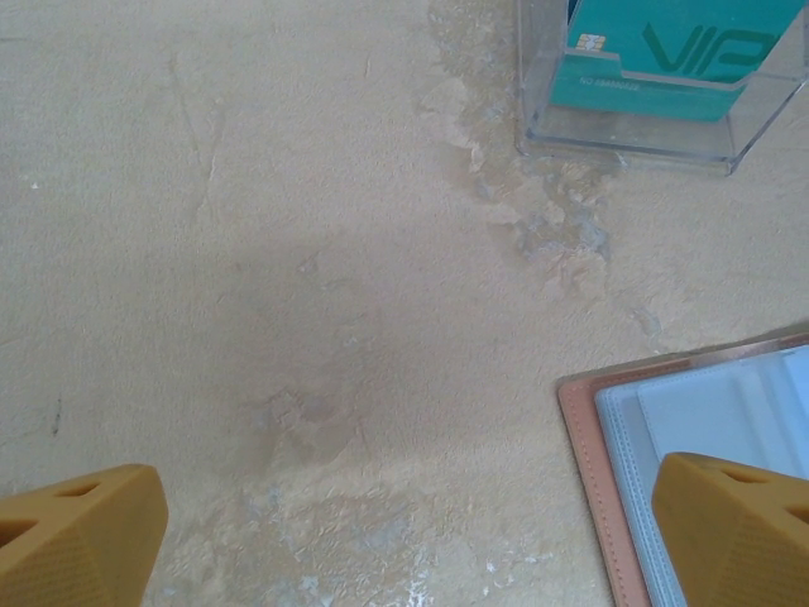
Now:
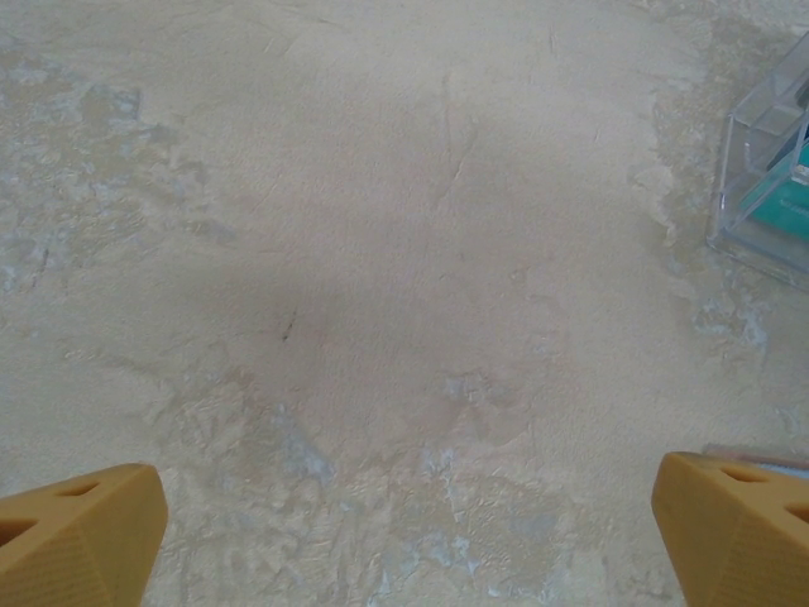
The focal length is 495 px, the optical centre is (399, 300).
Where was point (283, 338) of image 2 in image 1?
[54, 432]
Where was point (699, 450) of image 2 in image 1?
[554, 388]
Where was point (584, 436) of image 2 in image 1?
[422, 419]
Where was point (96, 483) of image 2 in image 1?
on the gripper
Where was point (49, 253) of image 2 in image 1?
out of view
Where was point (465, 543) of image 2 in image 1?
[314, 580]
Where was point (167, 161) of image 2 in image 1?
out of view
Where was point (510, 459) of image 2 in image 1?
[343, 474]
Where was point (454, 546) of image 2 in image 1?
[302, 589]
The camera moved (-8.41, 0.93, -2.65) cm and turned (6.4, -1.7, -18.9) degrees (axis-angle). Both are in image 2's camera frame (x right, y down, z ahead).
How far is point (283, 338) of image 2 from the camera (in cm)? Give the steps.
Same point in image 1: (54, 432)
Lens distortion: small
Without the rotation = (54, 432) rotated by (-6.4, 1.7, 18.9) degrees = (35, 370)
Parallax in x = 35 − 283 = -248 px
Pixels from centre = 35 − 399 = -364 px
Depth = (focal length × move right − pixels from centre × move ahead) ÷ parallax = (495 × (-8.41) − (-364) × (-2.65)) ÷ (-248) = (-4162.95 − 964.6) ÷ (-248) = -5127.55 ÷ (-248) = 20.7 cm
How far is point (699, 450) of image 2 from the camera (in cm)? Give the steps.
Same point in image 1: (554, 388)
Lens distortion: small
Without the rotation = (554, 388) rotated by (-6.4, 1.7, 18.9) degrees = (528, 497)
Parallax in x = 528 − 699 = -171 px
Pixels from centre = 528 − 399 = 129 px
Depth = (focal length × move right − pixels from centre × move ahead) ÷ parallax = (495 × (-8.41) − 129 × (-2.65)) ÷ (-171) = (-4162.95 − (-341.85)) ÷ (-171) = -3821.1 ÷ (-171) = 22.3 cm
